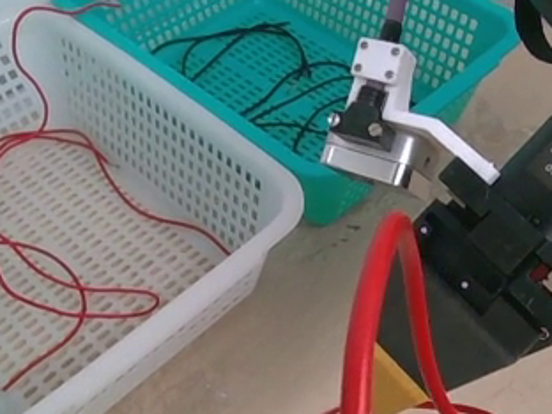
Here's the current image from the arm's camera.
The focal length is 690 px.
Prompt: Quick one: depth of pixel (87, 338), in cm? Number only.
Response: 51.7

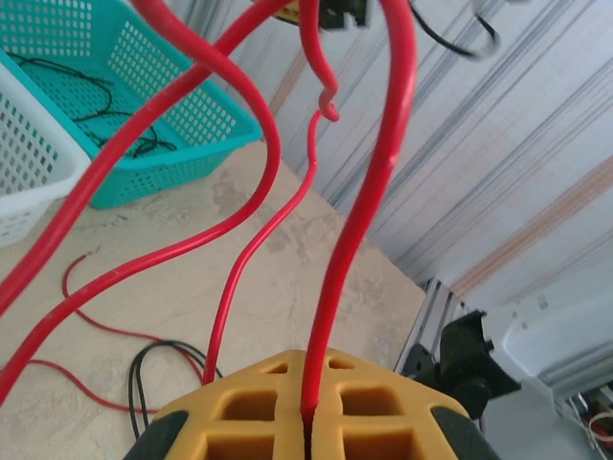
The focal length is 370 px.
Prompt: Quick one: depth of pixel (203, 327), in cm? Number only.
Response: 39.9

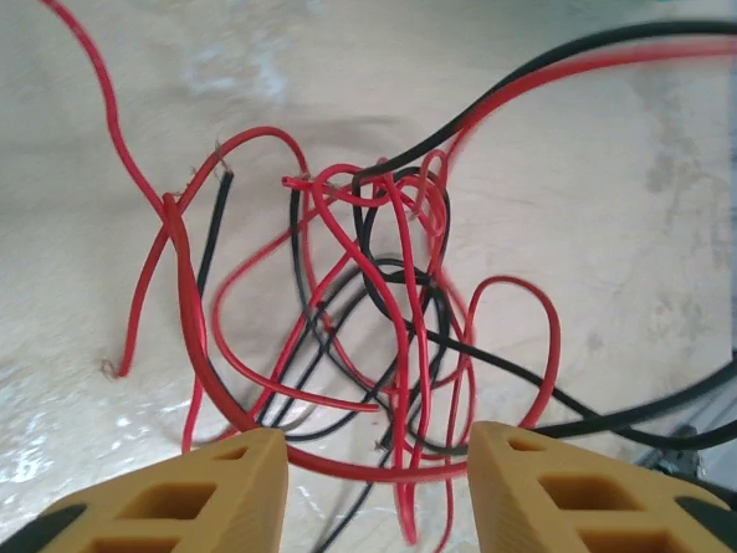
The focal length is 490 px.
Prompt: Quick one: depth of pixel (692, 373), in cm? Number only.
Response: 50.6

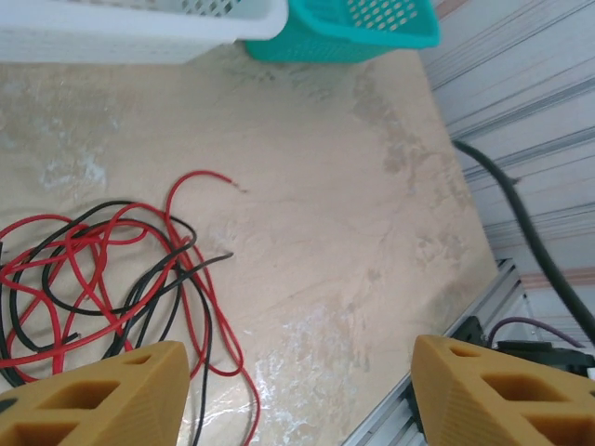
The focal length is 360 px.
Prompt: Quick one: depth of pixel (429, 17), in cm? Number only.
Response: 44.4

